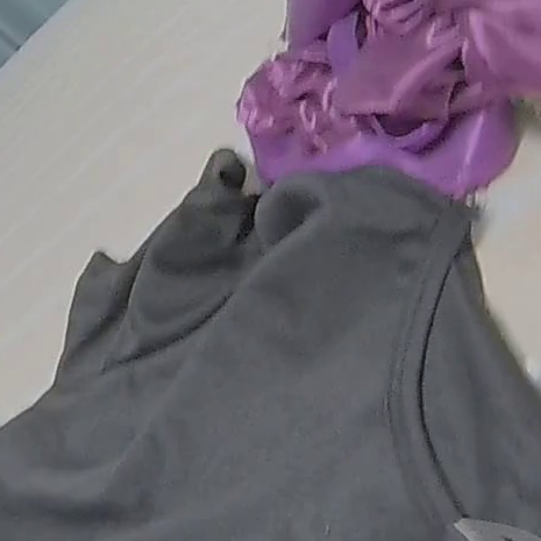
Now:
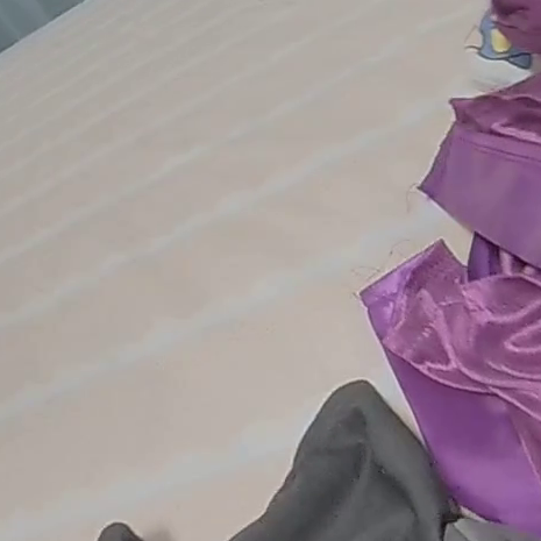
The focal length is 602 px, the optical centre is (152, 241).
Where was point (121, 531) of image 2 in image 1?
[104, 253]
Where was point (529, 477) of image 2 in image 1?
[298, 154]
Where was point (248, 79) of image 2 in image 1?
[198, 1]
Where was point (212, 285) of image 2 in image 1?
[166, 130]
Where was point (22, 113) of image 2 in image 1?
[54, 71]
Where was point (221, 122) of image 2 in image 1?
[179, 35]
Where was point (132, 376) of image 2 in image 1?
[121, 193]
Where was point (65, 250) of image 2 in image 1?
[85, 144]
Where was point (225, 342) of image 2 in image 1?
[170, 157]
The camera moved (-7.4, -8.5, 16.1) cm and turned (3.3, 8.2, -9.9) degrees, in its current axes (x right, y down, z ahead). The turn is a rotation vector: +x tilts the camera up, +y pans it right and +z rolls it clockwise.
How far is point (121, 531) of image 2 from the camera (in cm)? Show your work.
Same point in image 1: (104, 253)
Lens distortion: too large to triangulate
Depth ≈ 20.3 cm
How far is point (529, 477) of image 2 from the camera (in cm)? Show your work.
Same point in image 1: (298, 154)
Lens distortion: too large to triangulate
Depth ≈ 14.9 cm
